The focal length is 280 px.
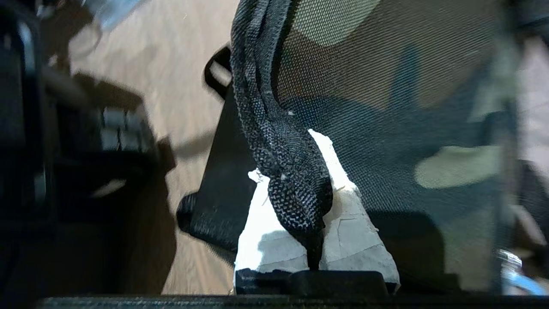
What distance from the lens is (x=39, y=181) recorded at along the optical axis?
0.22 m

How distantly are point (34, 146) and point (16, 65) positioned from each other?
6.9 centimetres

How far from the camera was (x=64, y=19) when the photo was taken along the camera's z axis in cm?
60.4

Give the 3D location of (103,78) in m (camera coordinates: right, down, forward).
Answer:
(-0.327, -0.148, 0.518)

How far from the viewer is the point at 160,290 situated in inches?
15.16

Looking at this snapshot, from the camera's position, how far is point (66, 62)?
57.2 cm

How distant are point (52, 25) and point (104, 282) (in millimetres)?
600

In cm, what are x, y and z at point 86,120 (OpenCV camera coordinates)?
(-20.4, -3.9, 29.5)

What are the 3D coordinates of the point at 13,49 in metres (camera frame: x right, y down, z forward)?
(-0.220, -0.090, 0.229)

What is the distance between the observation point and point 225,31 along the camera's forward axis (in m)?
0.43

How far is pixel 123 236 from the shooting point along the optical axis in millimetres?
421

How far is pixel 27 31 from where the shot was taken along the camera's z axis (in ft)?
0.81

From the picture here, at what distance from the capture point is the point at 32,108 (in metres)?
0.23

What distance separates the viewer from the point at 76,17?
0.59 m
